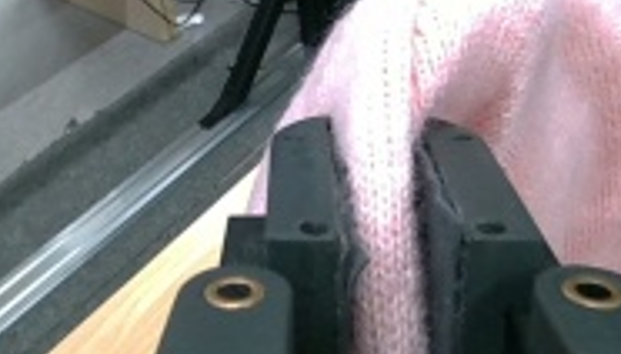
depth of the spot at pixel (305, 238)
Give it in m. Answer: roughly 0.079 m
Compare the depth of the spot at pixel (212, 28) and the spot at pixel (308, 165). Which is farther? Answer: the spot at pixel (212, 28)
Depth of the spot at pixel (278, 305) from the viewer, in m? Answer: roughly 0.070 m
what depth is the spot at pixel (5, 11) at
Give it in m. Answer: roughly 1.847 m
